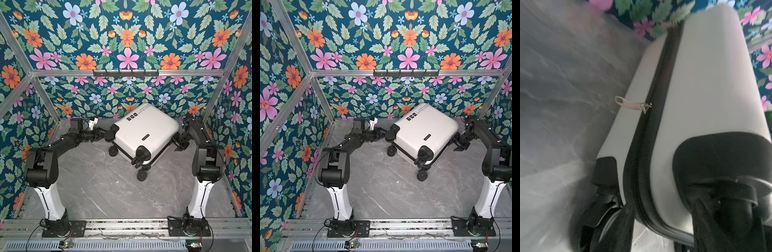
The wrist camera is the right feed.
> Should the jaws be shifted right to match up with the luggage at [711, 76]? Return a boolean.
True
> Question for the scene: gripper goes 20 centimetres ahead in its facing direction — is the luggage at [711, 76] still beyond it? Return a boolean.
False
